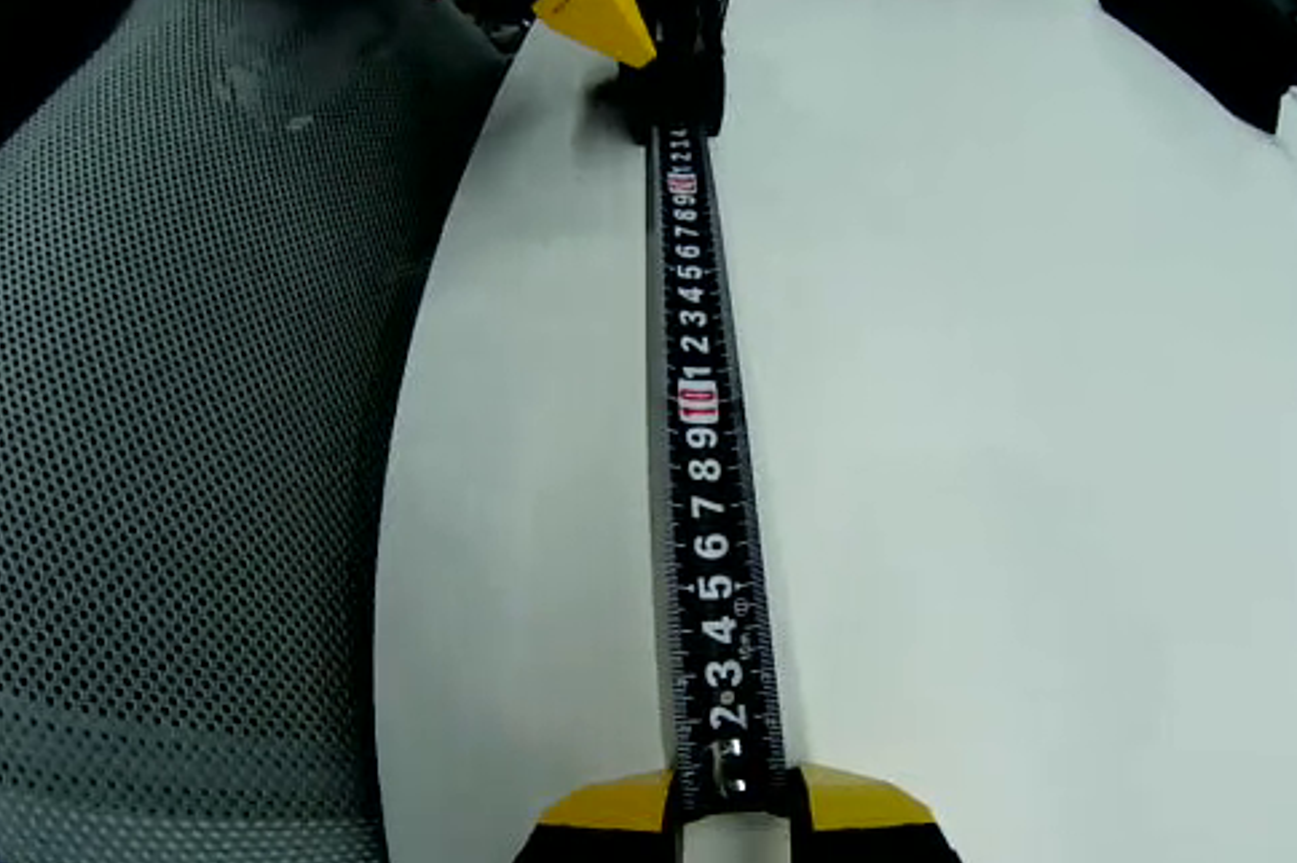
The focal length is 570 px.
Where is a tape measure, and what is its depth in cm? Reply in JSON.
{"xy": [714, 649], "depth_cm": 12.4}
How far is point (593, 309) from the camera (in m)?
0.179
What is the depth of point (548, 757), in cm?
13.2
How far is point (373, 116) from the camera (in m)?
0.185
